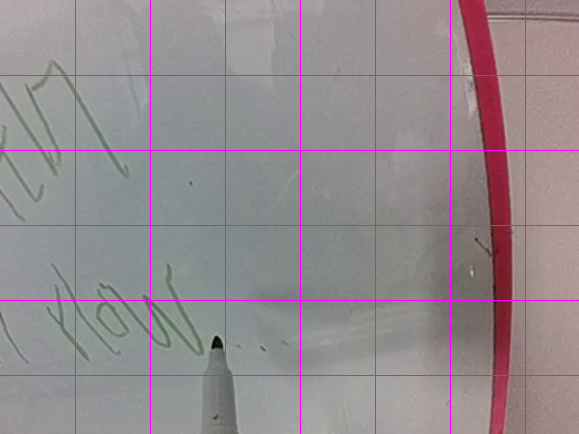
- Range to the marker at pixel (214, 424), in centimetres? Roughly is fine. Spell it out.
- eleven centimetres
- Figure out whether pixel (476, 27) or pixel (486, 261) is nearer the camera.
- pixel (476, 27)
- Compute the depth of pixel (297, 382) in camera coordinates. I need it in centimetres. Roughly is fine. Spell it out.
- seventeen centimetres
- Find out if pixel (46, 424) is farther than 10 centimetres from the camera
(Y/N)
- Y
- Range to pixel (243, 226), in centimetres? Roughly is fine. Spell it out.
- fourteen centimetres
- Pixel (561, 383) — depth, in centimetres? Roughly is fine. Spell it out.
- twenty-five centimetres
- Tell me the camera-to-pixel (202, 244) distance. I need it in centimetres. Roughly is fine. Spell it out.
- fourteen centimetres
